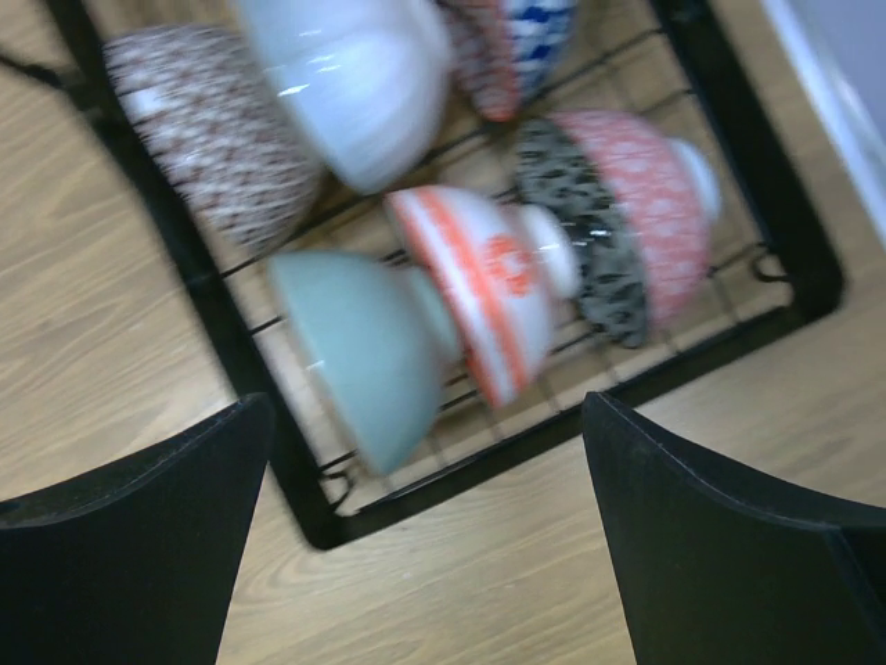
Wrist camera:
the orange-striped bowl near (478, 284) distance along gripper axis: 68 millimetres
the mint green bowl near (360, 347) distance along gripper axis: 54 millimetres
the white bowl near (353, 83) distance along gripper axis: 132 millimetres
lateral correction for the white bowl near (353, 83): left: 30 millimetres
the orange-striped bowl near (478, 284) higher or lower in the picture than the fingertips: higher
